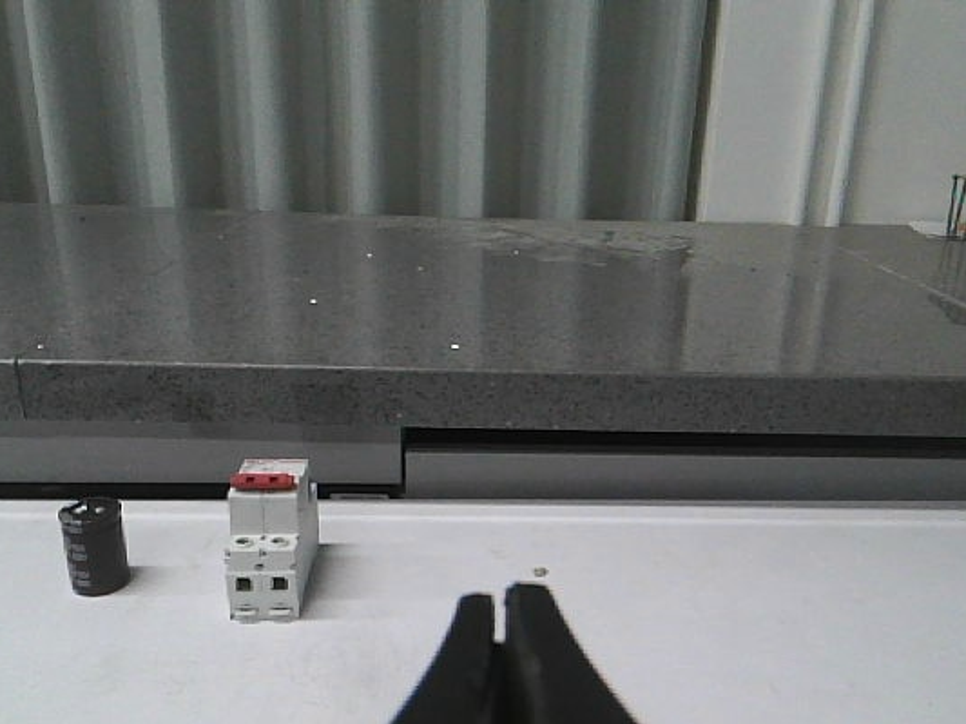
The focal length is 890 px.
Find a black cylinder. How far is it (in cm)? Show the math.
Position in the image: (91, 547)
Edge pixels: (87, 497), (101, 596)
Apparent size = sqrt((101 - 87)^2 + (596 - 497)^2) = 100 px
Real size: about 5.3 cm
Depth = focal length * real size / apparent size = 890 * 5.3 / 100 = 47.2 cm
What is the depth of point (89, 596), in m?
0.481
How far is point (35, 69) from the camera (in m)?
1.016
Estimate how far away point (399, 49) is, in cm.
104.6
